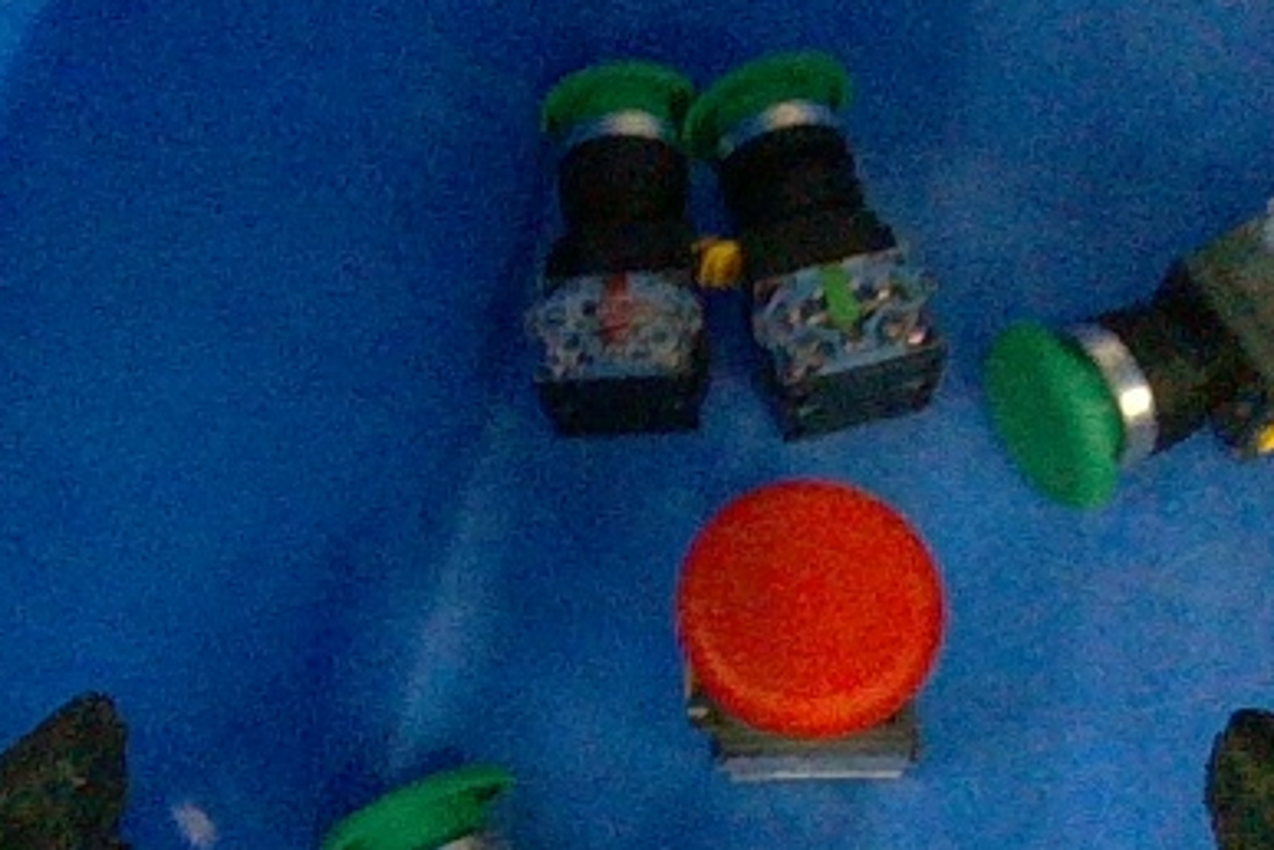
A grasp on the upright red button at pixel [804, 611] requires a jaw opening of about 1.6 inches.
The depth of the upright red button at pixel [804, 611] is 7.8 inches.
